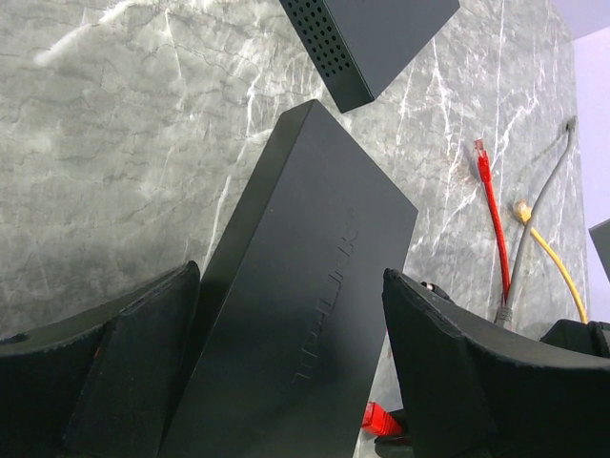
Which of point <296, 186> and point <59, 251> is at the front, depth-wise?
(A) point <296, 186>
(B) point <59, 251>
B
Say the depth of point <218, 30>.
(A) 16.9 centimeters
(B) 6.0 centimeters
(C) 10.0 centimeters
A
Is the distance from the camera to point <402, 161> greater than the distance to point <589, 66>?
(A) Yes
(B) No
B
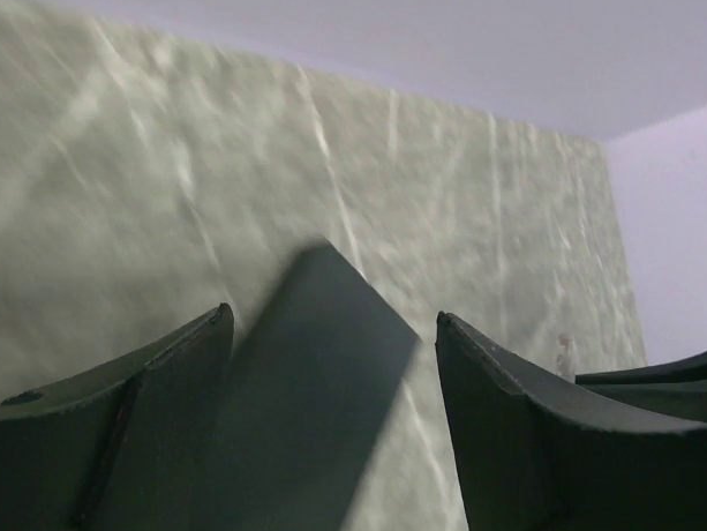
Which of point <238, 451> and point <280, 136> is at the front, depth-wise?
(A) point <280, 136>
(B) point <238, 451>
B
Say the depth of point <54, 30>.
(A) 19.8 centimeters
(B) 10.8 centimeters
A
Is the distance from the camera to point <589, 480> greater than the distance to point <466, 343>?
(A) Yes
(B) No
B
